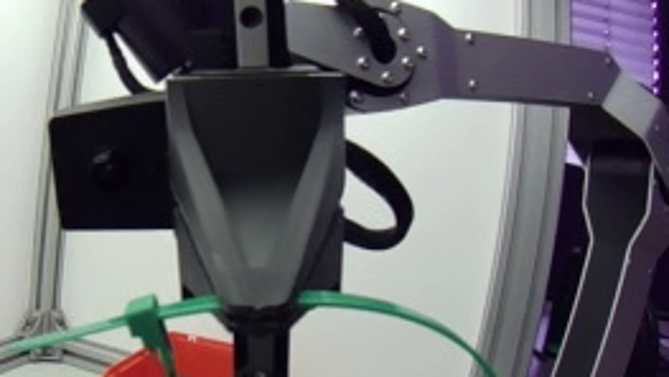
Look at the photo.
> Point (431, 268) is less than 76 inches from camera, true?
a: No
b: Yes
b: Yes
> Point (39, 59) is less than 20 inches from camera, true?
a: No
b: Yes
a: No
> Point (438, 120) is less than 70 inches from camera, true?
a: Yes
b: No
a: Yes
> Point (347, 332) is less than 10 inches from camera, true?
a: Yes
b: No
b: No
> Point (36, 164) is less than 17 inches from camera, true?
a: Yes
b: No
b: No
